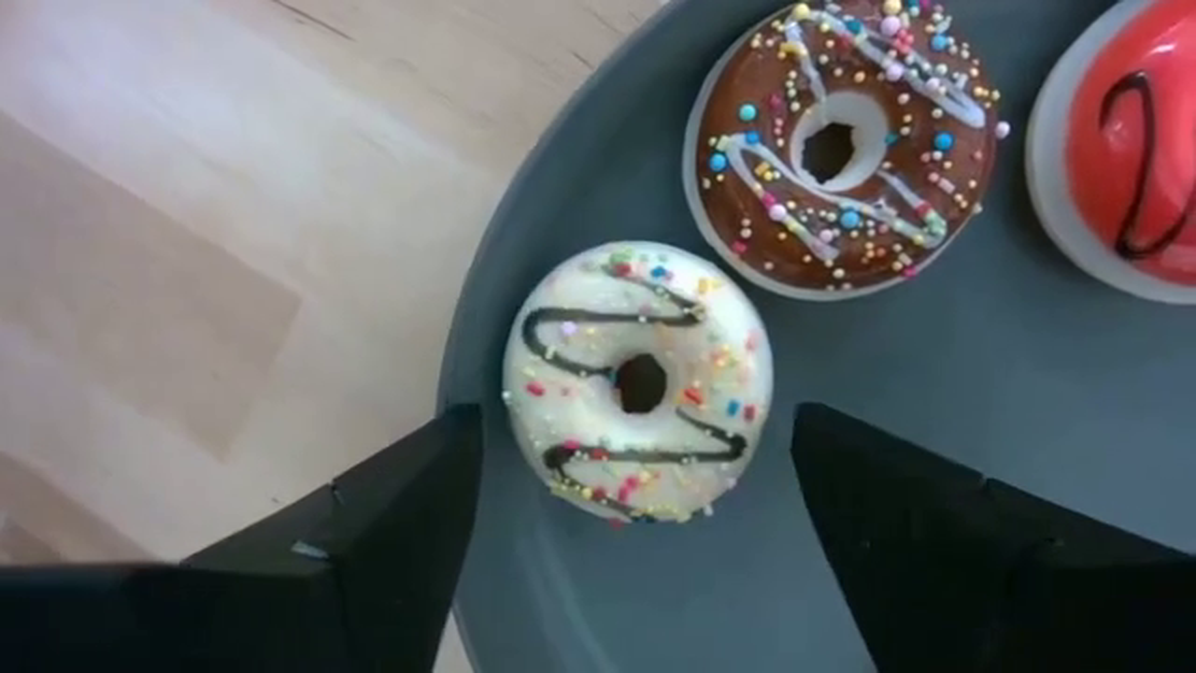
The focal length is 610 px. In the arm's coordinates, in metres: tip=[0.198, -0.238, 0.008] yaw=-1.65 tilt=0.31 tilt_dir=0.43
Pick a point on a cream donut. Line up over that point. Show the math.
Cream donut: pixel (638, 382)
Going straight down, the gripper lands at: (653, 436)
Offset right in the picture ≈ -0.003 m
Offset up in the picture ≈ 0.010 m
Picture right, in the arm's axes = (cos(yaw), sin(yaw)) = (cos(-1.65), sin(-1.65)) = (-0.079, -0.997)
Picture up, in the arm's axes = (-sin(yaw), cos(yaw)) = (0.997, -0.079)
Move = offset right × picture right + offset up × picture up = -0.003 × (-0.079, -0.997) + 0.010 × (0.997, -0.079) = (0.010, 0.002) m
New position = tip + move = (0.198, -0.238) + (0.010, 0.002) = (0.208, -0.236) m
Distance to move = √(0.010² + 0.002²) = 0.010 m
Already lined up (within 0.02 m)? 0.010 < 0.02, so yes
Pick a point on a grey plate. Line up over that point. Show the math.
Grey plate: pixel (785, 561)
Going straight down, the gripper lands at: (653, 436)
Offset right in the picture ≈ 0.025 m
Offset up in the picture ≈ -0.027 m
Picture right, in the arm's axes = (cos(yaw), sin(yaw)) = (cos(-1.65), sin(-1.65)) = (-0.079, -0.997)
Picture up, in the arm's axes = (-sin(yaw), cos(yaw)) = (0.997, -0.079)
Move = offset right × picture right + offset up × picture up = 0.025 × (-0.079, -0.997) + (-0.027) × (0.997, -0.079) = (-0.029, -0.023) m
New position = tip + move = (0.198, -0.238) + (-0.029, -0.023) = (0.169, -0.261) m
Distance to move = √((-0.029)² + (-0.023)²) = 0.037 m
Already lined up (within 0.02 m)? 0.037 ≥ 0.02, so no
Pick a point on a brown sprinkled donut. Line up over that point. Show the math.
Brown sprinkled donut: pixel (845, 139)
Going straight down, the gripper lands at: (653, 436)
Offset right in the picture ≈ 0.032 m
Offset up in the picture ≈ 0.052 m
Picture right, in the arm's axes = (cos(yaw), sin(yaw)) = (cos(-1.65), sin(-1.65)) = (-0.079, -0.997)
Picture up, in the arm's axes = (-sin(yaw), cos(yaw)) = (0.997, -0.079)
Move = offset right × picture right + offset up × picture up = 0.032 × (-0.079, -0.997) + 0.052 × (0.997, -0.079) = (0.049, -0.036) m
New position = tip + move = (0.198, -0.238) + (0.049, -0.036) = (0.247, -0.274) m
Distance to move = √(0.049² + (-0.036)²) = 0.061 m
Already lined up (within 0.02 m)? 0.061 ≥ 0.02, so no
